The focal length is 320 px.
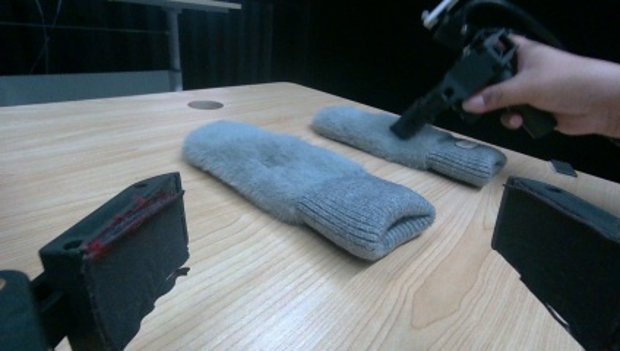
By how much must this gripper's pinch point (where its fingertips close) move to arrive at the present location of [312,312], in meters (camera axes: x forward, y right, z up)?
(0.046, -0.009, -0.061)

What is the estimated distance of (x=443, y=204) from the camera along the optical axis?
0.275 m

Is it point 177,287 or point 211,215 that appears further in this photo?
point 211,215

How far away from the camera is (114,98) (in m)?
0.444

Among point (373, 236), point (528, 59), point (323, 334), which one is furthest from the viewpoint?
point (528, 59)

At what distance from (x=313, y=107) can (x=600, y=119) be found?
0.352 m

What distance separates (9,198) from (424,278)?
0.909 ft

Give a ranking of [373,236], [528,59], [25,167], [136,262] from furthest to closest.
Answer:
[528,59] > [25,167] > [373,236] > [136,262]

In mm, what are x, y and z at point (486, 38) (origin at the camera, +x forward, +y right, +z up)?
(291, 163, 127)

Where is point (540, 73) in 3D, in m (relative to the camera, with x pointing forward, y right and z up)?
(0.276, 0.202, 0.089)

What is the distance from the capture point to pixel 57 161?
0.265 metres

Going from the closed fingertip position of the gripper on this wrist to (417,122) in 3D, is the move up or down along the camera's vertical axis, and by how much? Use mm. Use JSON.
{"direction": "up", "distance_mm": 64}

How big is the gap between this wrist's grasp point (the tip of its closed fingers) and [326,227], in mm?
88

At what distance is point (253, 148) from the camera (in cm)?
26.6

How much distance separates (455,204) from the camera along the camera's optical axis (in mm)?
278

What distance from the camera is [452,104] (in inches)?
12.00

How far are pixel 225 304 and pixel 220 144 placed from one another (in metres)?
0.145

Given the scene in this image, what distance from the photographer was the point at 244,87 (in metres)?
0.591

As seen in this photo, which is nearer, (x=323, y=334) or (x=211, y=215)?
(x=323, y=334)

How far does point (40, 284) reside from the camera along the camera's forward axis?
0.178 feet

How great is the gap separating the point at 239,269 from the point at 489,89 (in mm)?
273

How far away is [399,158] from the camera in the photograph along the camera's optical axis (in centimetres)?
34.3

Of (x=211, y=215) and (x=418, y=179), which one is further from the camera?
(x=418, y=179)

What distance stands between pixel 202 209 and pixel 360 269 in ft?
0.388

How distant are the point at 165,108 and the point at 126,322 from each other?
0.413 metres

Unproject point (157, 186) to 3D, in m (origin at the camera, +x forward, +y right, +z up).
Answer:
(0.074, -0.036, -0.003)

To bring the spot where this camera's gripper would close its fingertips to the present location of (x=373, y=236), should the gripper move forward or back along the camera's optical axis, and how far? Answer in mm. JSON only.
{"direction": "forward", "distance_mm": 69}
